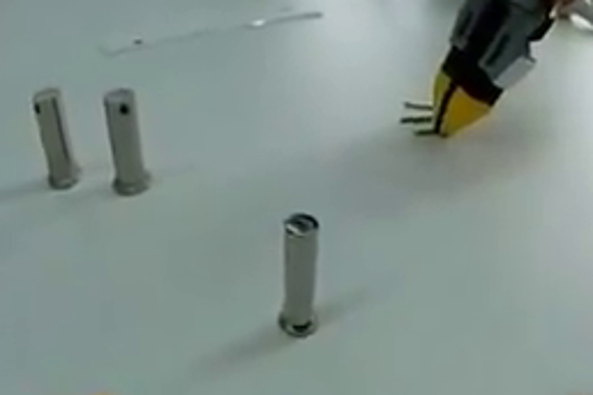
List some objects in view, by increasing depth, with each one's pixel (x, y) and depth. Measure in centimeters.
- silver metal cylinder: [296, 315]; 21.8 cm
- silver metal cylinder: [63, 169]; 28.6 cm
- silver metal cylinder: [132, 176]; 28.9 cm

